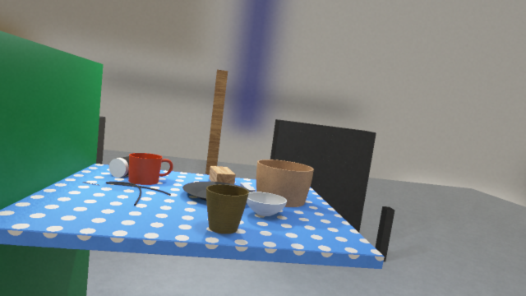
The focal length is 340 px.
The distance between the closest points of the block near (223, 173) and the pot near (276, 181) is 0.082 m.
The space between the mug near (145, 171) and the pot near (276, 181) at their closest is 0.273 m.
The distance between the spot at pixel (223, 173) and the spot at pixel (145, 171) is 0.234 m.
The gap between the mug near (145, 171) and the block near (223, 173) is 0.132 m.
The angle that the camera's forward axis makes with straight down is 83°.
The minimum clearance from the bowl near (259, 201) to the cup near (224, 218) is 0.070 m.
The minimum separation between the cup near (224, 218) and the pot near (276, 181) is 0.199 m.
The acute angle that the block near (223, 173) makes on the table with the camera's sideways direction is 70°.
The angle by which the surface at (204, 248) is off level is 90°.
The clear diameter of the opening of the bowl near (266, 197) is 0.101 m.
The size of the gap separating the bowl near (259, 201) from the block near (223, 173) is 0.195 m.
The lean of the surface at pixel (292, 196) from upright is 9°.
